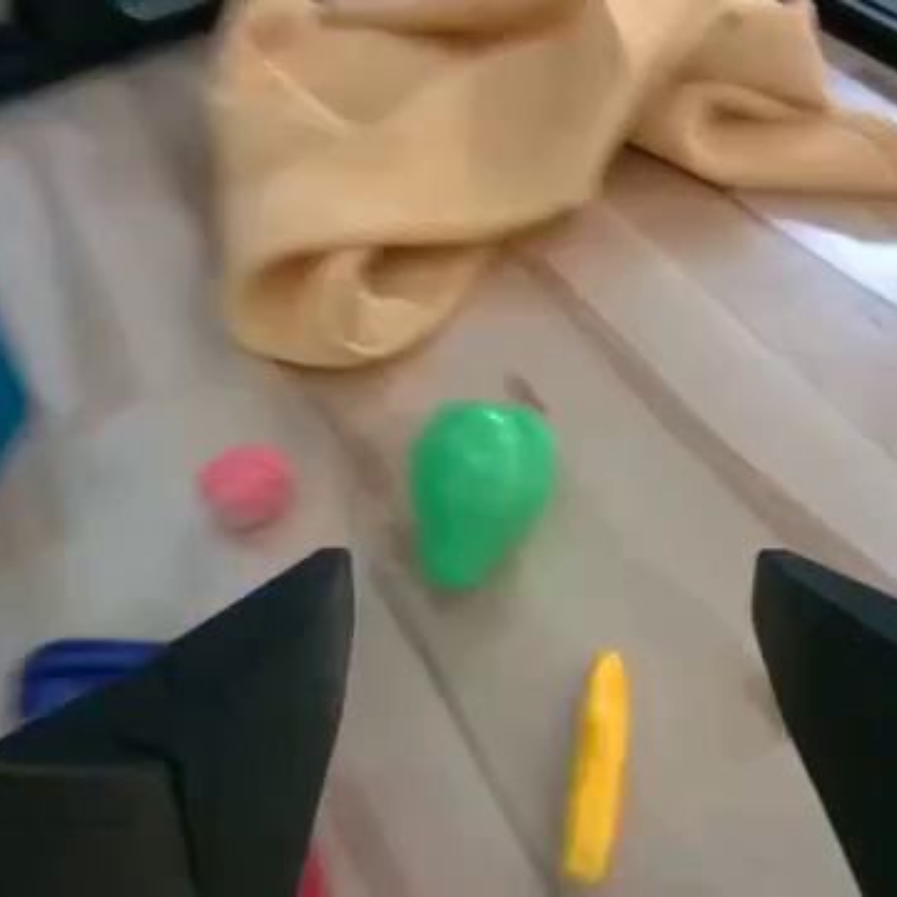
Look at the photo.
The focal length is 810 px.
[request] the green fruit at (x=484, y=457) how wide
A rough figure will do.
[reply] Around 44 millimetres, I'd say.
[request] Tell me the distance from the viewpoint to the yellow banana at (x=606, y=706). A rough figure will do.
[reply] It's about 234 millimetres away.
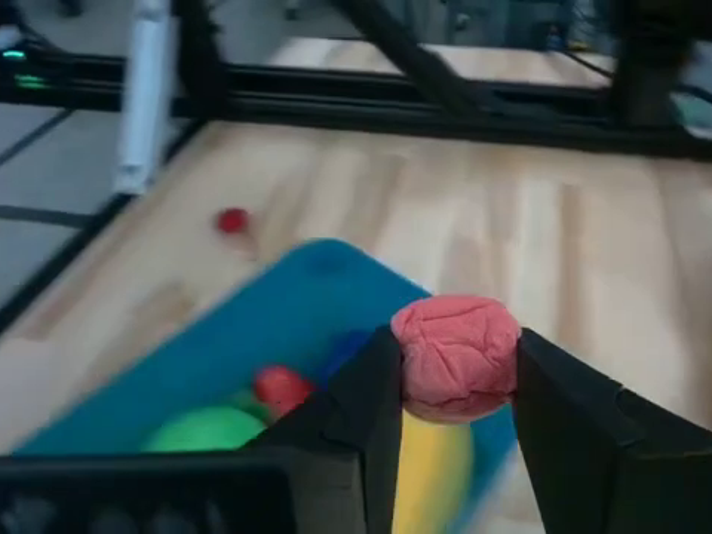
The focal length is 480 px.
[request] the cloth at (x=457, y=333) how wide
A rough figure will do.
[reply] Around 22 millimetres, I'd say.
[request] Tell me the distance from the viewpoint to the green ball at (x=212, y=429). A rough figure will do.
[reply] It's about 176 millimetres away.
